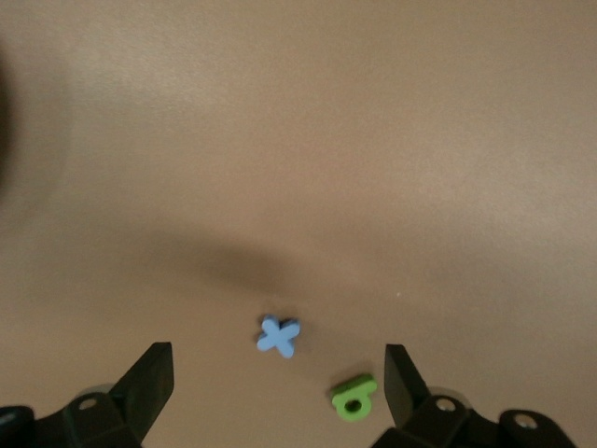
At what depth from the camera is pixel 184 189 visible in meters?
0.22

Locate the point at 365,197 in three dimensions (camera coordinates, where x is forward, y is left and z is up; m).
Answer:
(0.221, -0.039, 0.019)

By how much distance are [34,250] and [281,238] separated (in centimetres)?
15.7

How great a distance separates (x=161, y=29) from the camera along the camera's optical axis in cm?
20.1

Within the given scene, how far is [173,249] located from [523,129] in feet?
0.74

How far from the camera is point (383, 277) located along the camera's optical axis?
23.1 centimetres

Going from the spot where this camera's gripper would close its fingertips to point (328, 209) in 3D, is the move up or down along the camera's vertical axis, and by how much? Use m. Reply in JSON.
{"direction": "up", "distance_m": 0.074}

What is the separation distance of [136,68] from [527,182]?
24.1cm

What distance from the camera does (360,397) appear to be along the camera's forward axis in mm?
239

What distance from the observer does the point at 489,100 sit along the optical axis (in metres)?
0.21

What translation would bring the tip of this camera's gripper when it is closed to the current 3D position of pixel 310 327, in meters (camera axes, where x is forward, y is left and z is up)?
(0.073, -0.016, -0.003)

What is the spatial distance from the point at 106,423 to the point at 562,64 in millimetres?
272

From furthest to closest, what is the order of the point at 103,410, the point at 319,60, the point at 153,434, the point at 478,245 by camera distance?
the point at 153,434 → the point at 478,245 → the point at 319,60 → the point at 103,410

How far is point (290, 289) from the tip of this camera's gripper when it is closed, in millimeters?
72

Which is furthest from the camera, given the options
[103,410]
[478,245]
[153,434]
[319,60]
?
[153,434]

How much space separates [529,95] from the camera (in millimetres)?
209

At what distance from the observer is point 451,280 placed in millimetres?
232

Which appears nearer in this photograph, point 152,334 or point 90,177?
point 90,177

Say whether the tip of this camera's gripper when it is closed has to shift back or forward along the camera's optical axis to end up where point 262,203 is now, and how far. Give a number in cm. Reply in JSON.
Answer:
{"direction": "forward", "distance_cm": 5.7}

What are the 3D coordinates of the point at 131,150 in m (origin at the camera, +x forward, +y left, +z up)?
(0.214, 0.102, 0.046)

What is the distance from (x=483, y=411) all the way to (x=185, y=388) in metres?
0.21

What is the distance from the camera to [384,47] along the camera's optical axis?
204 millimetres

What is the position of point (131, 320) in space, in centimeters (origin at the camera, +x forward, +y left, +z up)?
(23.6, 11.2, -6.1)

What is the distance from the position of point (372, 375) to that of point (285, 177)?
145mm

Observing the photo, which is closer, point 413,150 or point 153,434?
point 413,150

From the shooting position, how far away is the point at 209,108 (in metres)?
0.21

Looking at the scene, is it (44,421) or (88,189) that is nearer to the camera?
(44,421)
